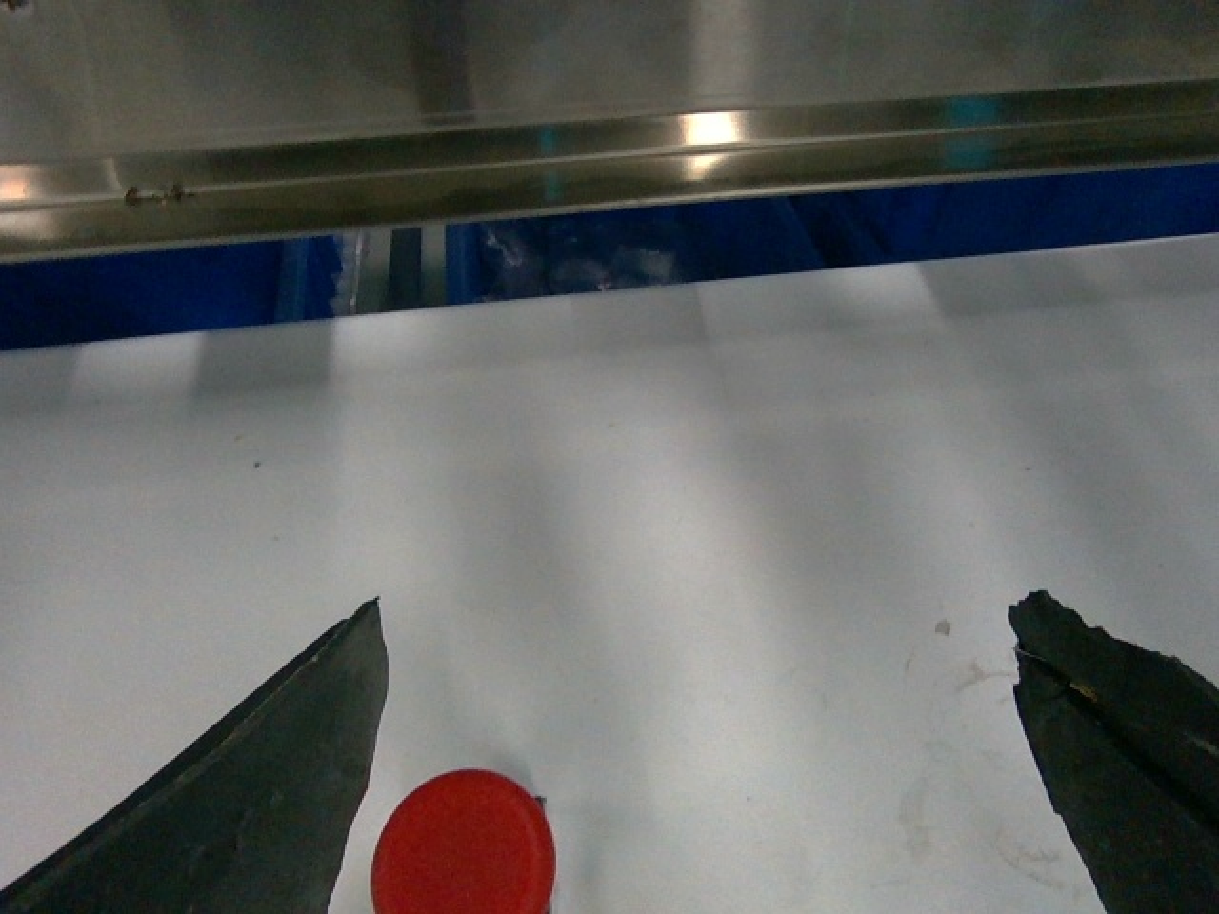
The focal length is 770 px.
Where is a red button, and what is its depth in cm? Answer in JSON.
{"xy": [463, 842], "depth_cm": 15.5}
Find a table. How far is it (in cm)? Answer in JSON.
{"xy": [722, 496], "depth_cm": 28.9}
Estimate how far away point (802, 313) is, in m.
0.337
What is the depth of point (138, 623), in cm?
25.8
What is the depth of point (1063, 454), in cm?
30.2
